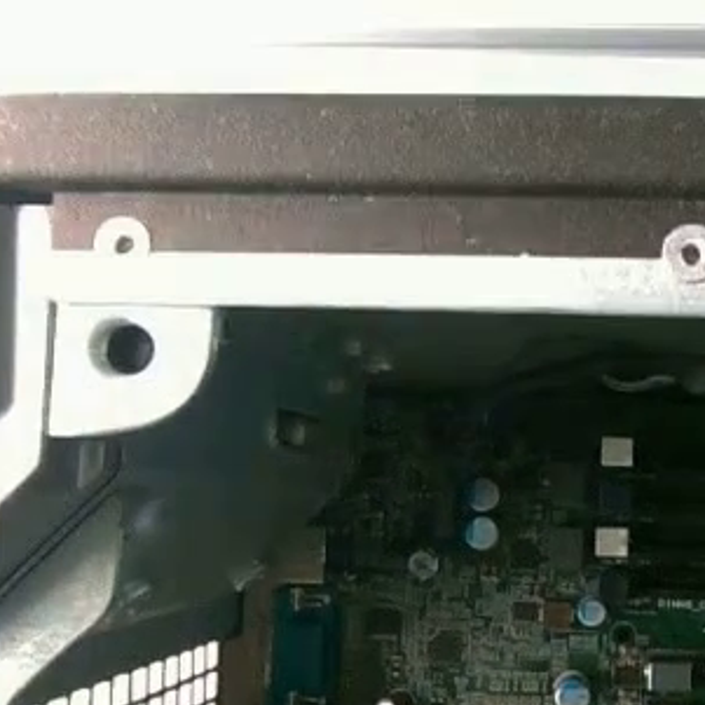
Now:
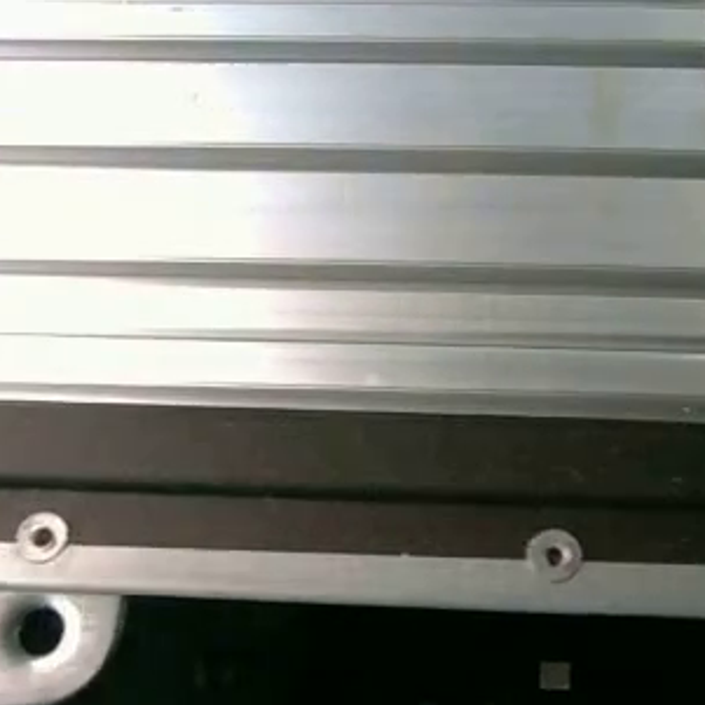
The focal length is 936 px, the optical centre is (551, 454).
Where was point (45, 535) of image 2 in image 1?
[126, 243]
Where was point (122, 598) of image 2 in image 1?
[215, 311]
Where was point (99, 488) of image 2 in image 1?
[180, 189]
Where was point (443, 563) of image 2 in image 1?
[568, 263]
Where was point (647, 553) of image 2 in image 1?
out of view
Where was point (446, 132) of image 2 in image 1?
out of view
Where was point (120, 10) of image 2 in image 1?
out of view
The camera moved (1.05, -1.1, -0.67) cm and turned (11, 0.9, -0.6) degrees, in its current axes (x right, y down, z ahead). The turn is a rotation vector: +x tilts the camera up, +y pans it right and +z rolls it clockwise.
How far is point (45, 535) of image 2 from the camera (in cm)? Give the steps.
Same point in image 1: (126, 243)
Lens distortion: small
Without the rotation = (126, 243) rotated by (-11, -0.9, 0.6) degrees = (120, 421)
Parallax in y = 421 - 535 = -114 px
Pixels from centre = 421 - 454 = -33 px
Depth = (focal length * move down - pixels from centre * move ahead) / parallax = (936 * (-1.1) - (-33) * (-0.67)) / (-114) = (-1029.6 - 22.11) / (-114) = -1051.71 / (-114) = 9.2 cm
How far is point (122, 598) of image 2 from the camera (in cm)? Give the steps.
Same point in image 1: (215, 311)
Lens distortion: small
Without the rotation = (215, 311) rotated by (-11, -0.9, 0.6) degrees = (203, 488)
Parallax in y = 488 - 598 = -110 px
Pixels from centre = 488 - 454 = 34 px
Depth = (focal length * move down - pixels from centre * move ahead) / parallax = (936 * (-1.1) - 34 * (-0.67)) / (-110) = (-1029.6 - (-22.78)) / (-110) = -1006.82 / (-110) = 9.2 cm
